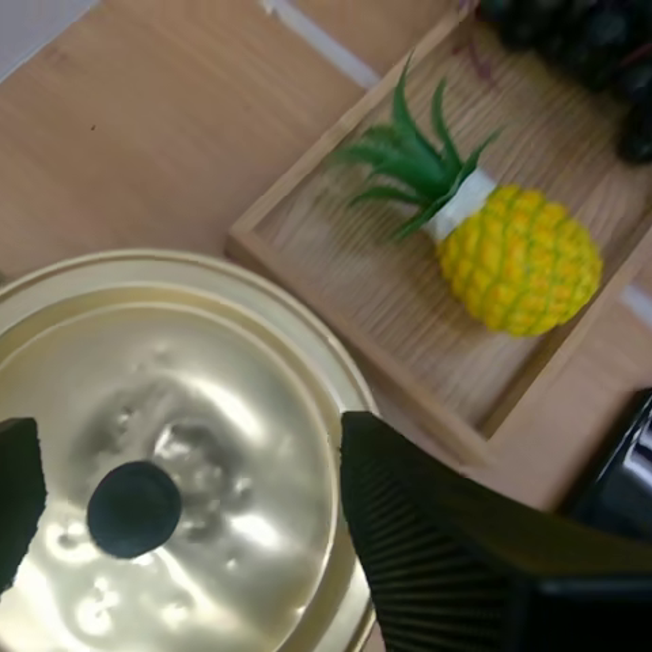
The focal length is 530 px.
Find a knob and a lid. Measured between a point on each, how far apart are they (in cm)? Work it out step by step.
Knob: at (133, 510), depth ≈ 14.7 cm
Lid: at (215, 408), depth ≈ 18.2 cm
Gap across the image ≈ 3.1 cm
Depth gap = 18.2 - 14.7 = 3.5 cm
Distance = √(gap across the image² + depth gap²) = √(3.1² + 3.5²) = 4.7 cm
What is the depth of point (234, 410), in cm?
18.3
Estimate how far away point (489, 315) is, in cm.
23.4
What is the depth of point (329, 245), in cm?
26.8
